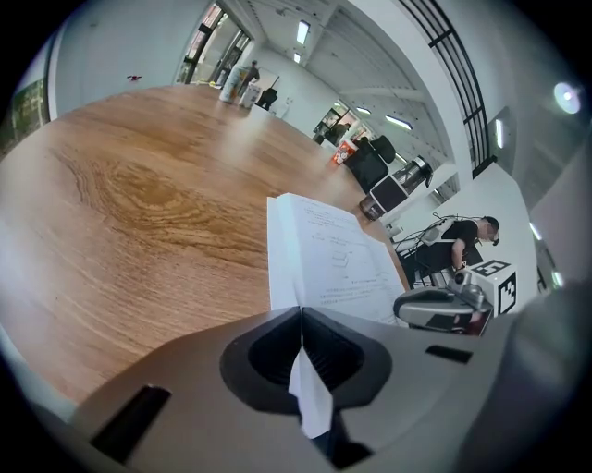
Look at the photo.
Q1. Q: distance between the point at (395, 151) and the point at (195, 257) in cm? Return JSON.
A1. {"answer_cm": 188.4}

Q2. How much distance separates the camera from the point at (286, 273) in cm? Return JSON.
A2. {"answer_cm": 14.0}

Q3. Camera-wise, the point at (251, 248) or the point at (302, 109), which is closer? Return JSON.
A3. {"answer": "point at (251, 248)"}

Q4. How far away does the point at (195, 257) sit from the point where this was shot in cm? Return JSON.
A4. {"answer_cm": 10.0}

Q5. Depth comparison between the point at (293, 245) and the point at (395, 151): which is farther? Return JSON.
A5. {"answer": "point at (395, 151)"}

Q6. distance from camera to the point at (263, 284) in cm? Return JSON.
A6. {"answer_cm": 12.3}

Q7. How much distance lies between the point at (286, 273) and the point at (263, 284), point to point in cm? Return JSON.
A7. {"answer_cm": 2.7}

